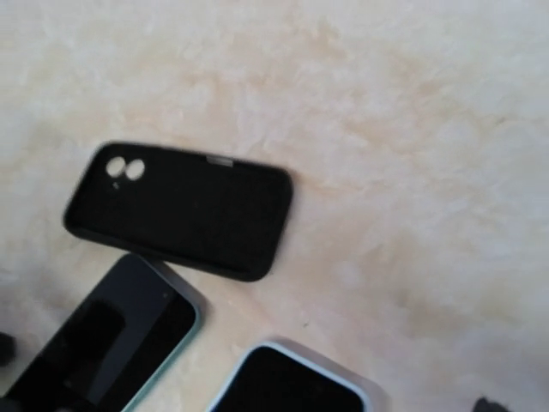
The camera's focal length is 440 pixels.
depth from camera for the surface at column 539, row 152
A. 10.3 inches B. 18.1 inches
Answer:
A
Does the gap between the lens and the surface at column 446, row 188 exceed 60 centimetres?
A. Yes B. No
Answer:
B
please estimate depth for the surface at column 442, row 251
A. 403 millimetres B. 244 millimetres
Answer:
B
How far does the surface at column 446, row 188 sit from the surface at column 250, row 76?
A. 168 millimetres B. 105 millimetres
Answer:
A
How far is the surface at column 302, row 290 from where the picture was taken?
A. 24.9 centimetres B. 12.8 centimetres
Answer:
A
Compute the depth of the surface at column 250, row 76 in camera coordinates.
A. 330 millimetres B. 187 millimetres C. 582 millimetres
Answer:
A
